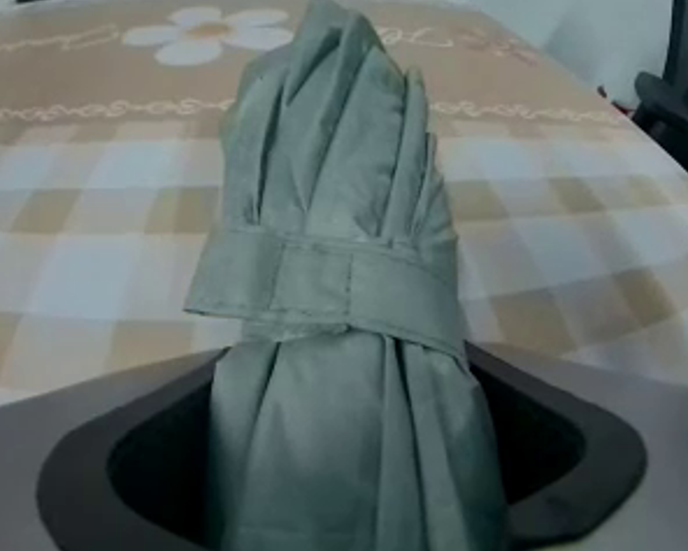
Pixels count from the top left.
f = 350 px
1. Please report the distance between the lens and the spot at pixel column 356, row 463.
about 8.7 centimetres
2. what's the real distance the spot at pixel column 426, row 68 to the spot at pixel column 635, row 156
about 19.5 centimetres
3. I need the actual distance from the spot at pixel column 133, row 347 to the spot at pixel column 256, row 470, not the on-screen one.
about 7.0 centimetres
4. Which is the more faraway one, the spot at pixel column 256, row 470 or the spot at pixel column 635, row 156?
the spot at pixel column 635, row 156
